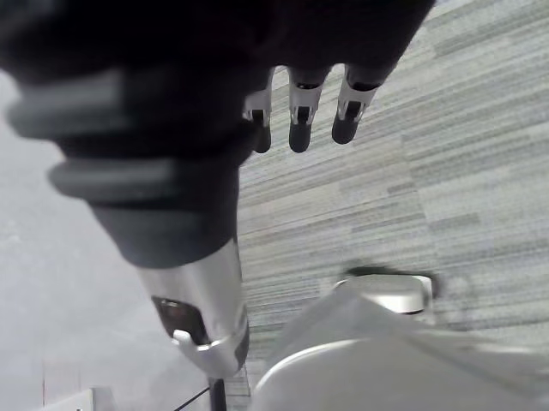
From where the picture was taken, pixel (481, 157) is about 530 mm away.
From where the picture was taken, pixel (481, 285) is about 496 mm away.
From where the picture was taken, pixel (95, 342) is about 439 mm away.
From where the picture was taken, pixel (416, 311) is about 529 mm away.
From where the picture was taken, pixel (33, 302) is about 375 mm away.
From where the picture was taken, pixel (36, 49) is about 38 mm away.
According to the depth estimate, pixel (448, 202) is 543 mm from the camera.
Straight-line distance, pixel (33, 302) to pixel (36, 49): 482 mm.
